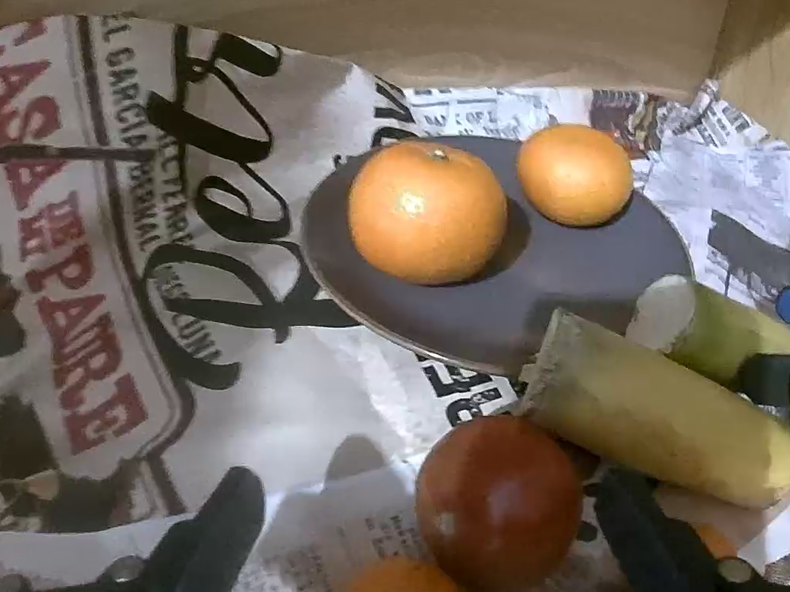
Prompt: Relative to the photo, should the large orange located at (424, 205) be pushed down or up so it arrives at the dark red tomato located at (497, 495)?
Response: down

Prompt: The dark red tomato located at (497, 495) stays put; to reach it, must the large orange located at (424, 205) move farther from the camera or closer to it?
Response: closer

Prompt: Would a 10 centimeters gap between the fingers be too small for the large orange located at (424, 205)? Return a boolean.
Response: false

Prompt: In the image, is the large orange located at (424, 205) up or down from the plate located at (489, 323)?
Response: up

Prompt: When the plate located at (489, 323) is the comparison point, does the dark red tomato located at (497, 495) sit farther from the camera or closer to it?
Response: closer

